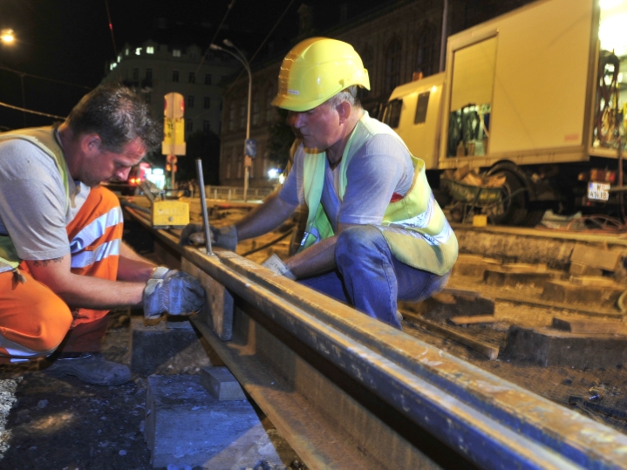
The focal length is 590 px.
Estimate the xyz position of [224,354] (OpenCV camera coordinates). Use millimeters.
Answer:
(-368, 493, 2433)

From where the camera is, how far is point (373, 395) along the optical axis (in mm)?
1558

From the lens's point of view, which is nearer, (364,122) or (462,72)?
(364,122)

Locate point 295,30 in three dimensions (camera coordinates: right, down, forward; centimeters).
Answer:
(-169, -1851, 5367)

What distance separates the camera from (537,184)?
34.7 ft

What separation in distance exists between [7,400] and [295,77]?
2.05 metres

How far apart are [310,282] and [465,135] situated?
10100 millimetres

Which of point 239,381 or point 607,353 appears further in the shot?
point 607,353

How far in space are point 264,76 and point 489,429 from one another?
175ft

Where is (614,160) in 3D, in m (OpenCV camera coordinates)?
(4.87, -1.20, 10.04)

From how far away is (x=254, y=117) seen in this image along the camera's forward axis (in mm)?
54620

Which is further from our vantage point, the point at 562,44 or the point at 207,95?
the point at 207,95

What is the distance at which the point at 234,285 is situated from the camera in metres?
2.35

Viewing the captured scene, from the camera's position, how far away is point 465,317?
4.62 metres

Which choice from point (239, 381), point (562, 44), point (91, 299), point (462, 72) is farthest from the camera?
point (462, 72)

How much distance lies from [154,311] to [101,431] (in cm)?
57

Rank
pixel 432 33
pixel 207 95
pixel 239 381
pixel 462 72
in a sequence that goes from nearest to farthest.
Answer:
pixel 239 381 < pixel 462 72 < pixel 432 33 < pixel 207 95

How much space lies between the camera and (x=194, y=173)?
217 ft

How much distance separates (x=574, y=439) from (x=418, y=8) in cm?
3649

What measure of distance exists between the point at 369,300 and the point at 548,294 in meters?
4.04

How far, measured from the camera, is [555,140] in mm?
9692

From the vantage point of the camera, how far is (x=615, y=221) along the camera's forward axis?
10.2 meters

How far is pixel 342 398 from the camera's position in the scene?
1690mm
